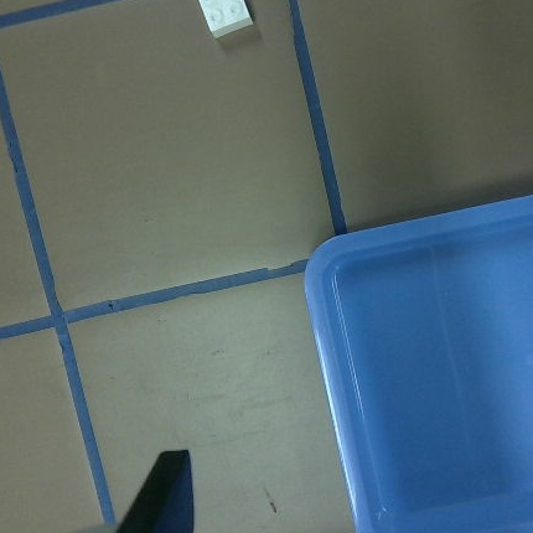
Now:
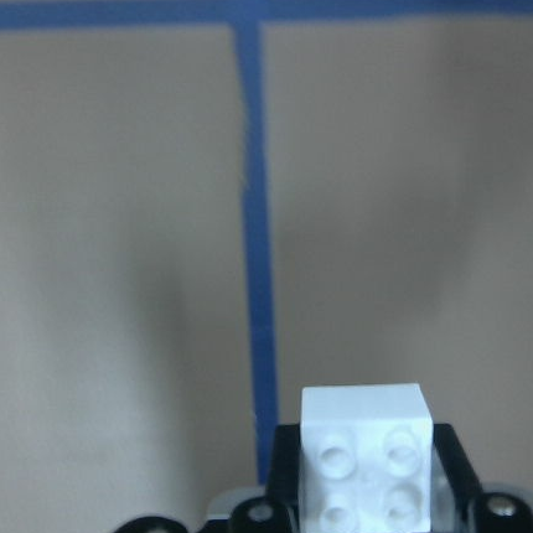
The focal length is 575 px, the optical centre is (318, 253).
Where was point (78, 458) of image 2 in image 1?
[231, 195]
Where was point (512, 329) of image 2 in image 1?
[433, 89]
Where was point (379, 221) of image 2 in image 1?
[357, 46]
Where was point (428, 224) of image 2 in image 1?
[380, 44]
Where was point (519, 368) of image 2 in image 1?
[442, 110]
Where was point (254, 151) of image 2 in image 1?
[294, 24]
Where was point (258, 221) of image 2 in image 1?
[301, 56]
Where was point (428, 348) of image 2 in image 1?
[394, 107]
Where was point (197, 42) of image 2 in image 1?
out of view
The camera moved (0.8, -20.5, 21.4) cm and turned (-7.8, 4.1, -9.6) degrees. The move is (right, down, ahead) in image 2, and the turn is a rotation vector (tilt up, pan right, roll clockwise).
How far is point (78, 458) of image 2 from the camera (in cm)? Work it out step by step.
Match in image 1: (231, 195)
Lens distortion: small
Corrected for the turn = (231, 195) rotated by (7.8, -4.1, 9.6) degrees = (204, 95)
Parallax in y = 95 - 458 = -363 px
Pixels from centre = 95 - 253 = -158 px
Depth = (focal length * move down - pixels from centre * move ahead) / parallax = (575 * (-20.5) - (-158) * 21.4) / (-363) = (-11787.5 - (-3381.2)) / (-363) = -8406.3 / (-363) = 23.2 cm
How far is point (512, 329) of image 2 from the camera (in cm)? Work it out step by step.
Match in image 1: (433, 89)
Lens distortion: small
Corrected for the turn = (433, 89) rotated by (7.8, -4.1, 9.6) degrees = (428, 23)
Parallax in y = 23 - 329 = -306 px
Pixels from centre = 23 - 253 = -230 px
Depth = (focal length * move down - pixels from centre * move ahead) / parallax = (575 * (-20.5) - (-230) * 21.4) / (-306) = (-11787.5 - (-4922)) / (-306) = -6865.5 / (-306) = 22.4 cm
